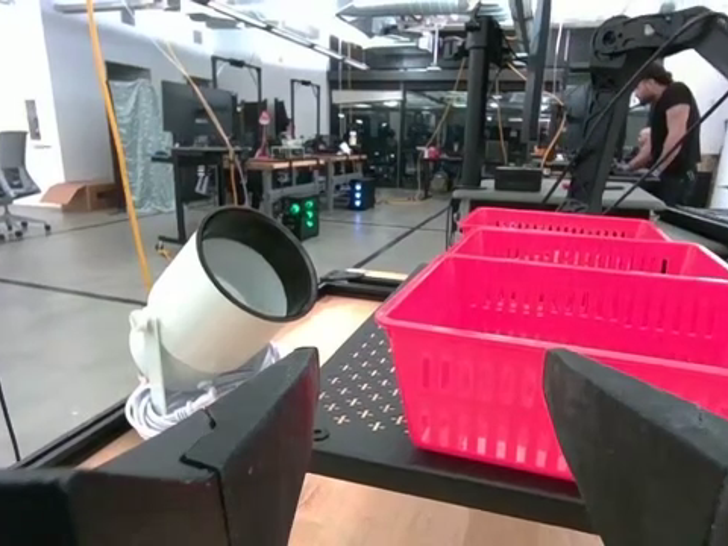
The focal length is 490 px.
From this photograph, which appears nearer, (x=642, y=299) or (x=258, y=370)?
(x=642, y=299)

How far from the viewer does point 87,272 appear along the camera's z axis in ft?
12.925

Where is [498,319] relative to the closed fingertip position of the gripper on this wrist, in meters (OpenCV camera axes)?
(0.077, 0.012, 0.226)

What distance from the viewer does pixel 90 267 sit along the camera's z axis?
4.020 metres

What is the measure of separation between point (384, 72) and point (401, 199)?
60.32 inches

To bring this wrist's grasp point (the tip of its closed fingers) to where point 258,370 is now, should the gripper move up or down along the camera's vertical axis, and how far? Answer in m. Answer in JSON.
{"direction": "down", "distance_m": 0.072}

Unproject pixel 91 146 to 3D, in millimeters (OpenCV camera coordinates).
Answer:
(-2954, -1377, 5467)

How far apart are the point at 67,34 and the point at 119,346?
396.2 cm

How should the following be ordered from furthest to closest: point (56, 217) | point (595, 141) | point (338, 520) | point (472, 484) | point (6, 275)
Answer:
point (56, 217), point (6, 275), point (595, 141), point (338, 520), point (472, 484)

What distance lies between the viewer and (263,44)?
5712mm

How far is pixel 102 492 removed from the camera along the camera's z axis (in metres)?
0.040

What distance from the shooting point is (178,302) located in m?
0.390

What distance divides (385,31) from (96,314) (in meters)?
4.392

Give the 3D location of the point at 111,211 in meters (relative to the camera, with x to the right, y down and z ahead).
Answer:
(-2.807, -0.684, 5.595)

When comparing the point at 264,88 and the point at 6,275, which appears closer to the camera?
the point at 6,275

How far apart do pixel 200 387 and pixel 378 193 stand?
5.948 m

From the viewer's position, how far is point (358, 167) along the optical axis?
605.9cm

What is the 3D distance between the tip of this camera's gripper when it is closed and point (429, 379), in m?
0.123

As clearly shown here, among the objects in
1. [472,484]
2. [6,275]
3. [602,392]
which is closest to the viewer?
[602,392]

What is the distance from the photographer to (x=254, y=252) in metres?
0.460

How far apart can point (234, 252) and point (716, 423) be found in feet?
1.371

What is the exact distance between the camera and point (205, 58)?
220.19 inches

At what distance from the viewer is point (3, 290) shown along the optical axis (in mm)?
3549

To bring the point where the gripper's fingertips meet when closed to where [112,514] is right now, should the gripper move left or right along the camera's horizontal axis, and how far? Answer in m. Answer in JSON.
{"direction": "left", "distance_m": 0.036}

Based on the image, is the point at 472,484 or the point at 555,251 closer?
the point at 472,484

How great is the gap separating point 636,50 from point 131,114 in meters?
5.341

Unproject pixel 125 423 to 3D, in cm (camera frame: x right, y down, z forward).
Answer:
(-20.8, 13.2, 43.6)
